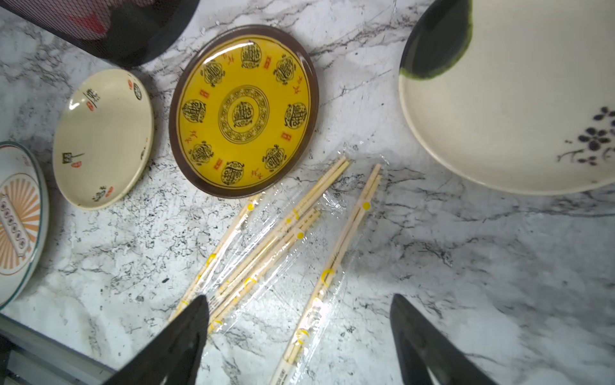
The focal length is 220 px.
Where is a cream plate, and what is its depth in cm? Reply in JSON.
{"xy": [105, 126], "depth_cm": 26.5}
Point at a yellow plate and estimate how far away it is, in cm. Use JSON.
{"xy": [244, 105], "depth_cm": 21.3}
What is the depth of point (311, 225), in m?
0.185
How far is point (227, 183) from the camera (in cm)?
20.1
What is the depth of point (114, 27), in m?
0.224
